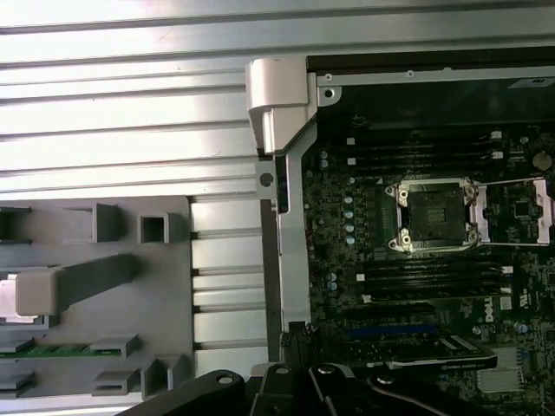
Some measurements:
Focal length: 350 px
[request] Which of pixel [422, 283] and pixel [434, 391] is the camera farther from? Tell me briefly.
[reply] Probably pixel [422, 283].
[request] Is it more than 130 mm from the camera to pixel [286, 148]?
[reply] yes
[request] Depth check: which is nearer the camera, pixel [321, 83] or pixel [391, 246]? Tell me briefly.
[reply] Pixel [321, 83], I think.
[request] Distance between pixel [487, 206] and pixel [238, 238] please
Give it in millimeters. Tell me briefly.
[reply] Just about 263 mm.
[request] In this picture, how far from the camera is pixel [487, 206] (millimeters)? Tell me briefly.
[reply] Somewhere near 355 mm.
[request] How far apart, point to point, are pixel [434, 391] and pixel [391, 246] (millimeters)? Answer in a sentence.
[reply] I'd say 266 mm.
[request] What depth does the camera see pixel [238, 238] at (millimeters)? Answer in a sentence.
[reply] It's 372 mm away.
